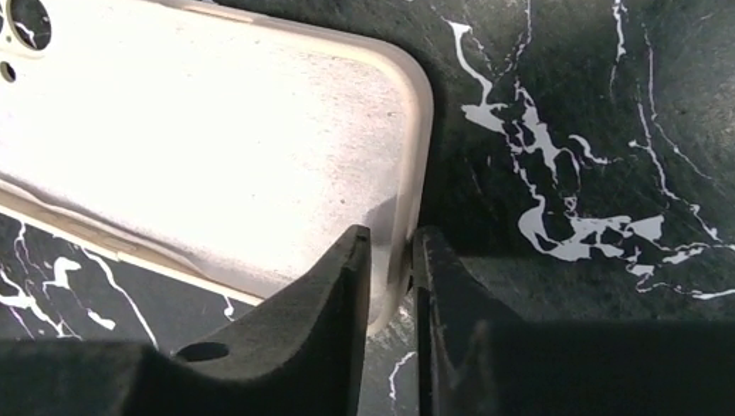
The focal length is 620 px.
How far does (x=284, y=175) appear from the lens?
0.520 ft

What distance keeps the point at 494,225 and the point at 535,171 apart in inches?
0.68

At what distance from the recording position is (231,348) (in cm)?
7.8

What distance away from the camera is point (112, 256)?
7.57 inches

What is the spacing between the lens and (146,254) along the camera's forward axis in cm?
18.9

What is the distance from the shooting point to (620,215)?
0.429 feet

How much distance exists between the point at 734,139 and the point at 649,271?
0.035 metres

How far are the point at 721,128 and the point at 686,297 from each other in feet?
0.130

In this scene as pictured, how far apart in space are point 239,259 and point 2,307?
0.118 meters

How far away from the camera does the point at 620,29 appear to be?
0.115 m

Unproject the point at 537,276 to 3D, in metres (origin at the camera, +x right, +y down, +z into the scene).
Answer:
(0.041, 0.016, 0.145)

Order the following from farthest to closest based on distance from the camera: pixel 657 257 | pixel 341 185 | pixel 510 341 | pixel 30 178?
pixel 30 178
pixel 341 185
pixel 657 257
pixel 510 341

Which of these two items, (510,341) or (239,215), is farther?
(239,215)

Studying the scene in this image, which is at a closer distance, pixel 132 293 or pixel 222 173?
pixel 222 173

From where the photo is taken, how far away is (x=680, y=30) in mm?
111

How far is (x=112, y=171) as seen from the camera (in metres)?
0.183

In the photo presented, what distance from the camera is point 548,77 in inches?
4.91

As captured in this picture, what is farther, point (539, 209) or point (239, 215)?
point (239, 215)

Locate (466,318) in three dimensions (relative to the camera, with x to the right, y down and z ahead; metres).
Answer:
(0.014, 0.016, 0.089)

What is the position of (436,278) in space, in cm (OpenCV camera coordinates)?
(1.2, 1.2, 10.7)

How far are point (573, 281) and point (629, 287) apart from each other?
12mm

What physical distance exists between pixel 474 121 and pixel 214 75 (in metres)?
0.066

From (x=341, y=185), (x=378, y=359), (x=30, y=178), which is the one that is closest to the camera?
(x=341, y=185)
